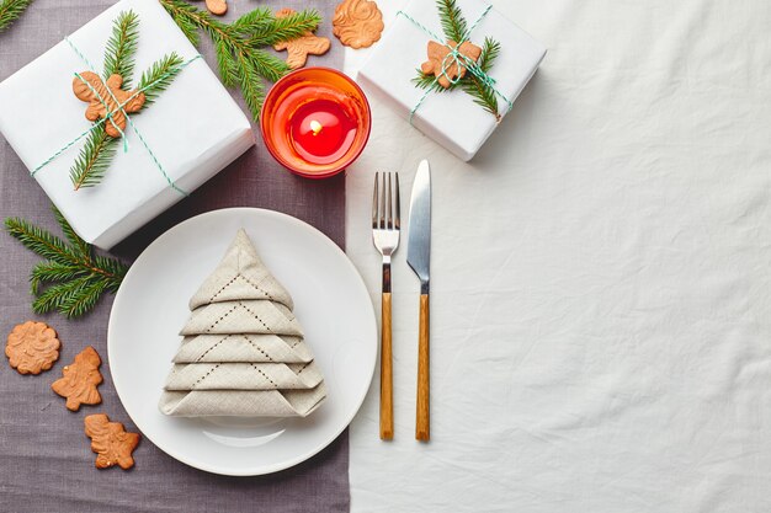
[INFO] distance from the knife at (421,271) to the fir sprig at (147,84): 255mm
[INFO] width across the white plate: 209mm
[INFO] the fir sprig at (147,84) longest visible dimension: 132mm
